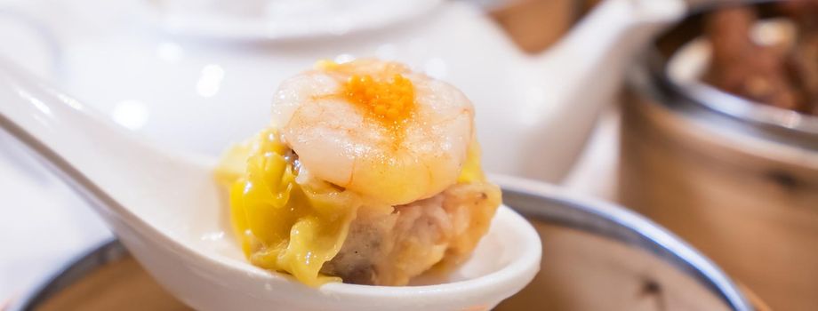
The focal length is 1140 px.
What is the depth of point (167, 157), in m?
0.198
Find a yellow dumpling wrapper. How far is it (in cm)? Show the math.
Pixel: (295, 209)
Edges: (231, 206), (498, 195)
Span in the image = sqrt((498 - 231)^2 + (206 - 195)^2) = 267 px
True span ≈ 4.0 cm
Distance from the camera = focal length * true span / span in the image = 1140 * 4.0 / 267 = 17.1 cm
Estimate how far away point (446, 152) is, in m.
0.168
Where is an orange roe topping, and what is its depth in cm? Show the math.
Pixel: (381, 97)
Edges: (343, 85), (413, 106)
Span in the image = sqrt((413 - 343)^2 + (106 - 85)^2) = 73 px
True span ≈ 1.1 cm
Distance from the camera = focal length * true span / span in the image = 1140 * 1.1 / 73 = 17.2 cm
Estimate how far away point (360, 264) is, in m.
0.177
